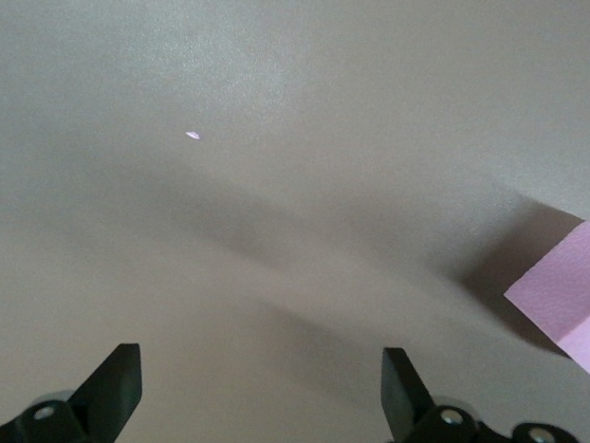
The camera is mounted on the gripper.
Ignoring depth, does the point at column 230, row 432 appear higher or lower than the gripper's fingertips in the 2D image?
lower
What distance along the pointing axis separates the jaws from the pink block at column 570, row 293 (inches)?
about 1.2 in
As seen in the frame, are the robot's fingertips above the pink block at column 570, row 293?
no
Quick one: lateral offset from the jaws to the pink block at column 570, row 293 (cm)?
14.5 cm right
